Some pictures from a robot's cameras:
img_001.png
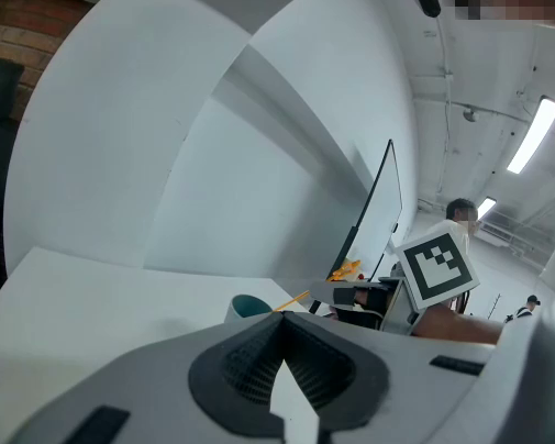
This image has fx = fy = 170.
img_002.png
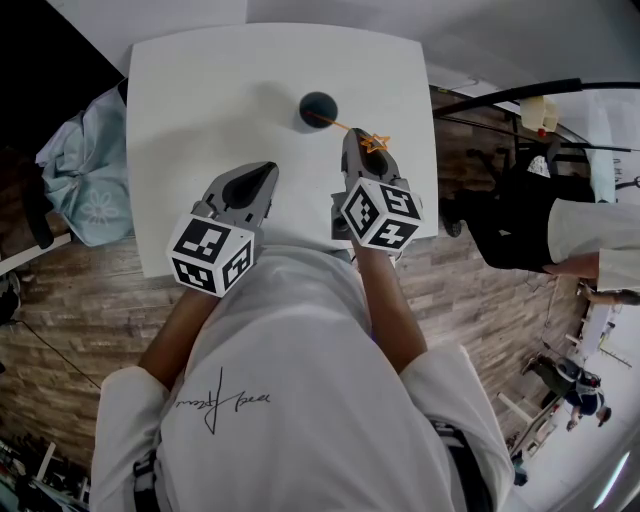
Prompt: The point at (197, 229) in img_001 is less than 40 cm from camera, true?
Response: No.

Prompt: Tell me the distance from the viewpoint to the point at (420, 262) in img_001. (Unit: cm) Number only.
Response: 12.1

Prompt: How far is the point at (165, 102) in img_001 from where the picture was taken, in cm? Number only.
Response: 29.1

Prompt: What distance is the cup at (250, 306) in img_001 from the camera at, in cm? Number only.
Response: 28.0

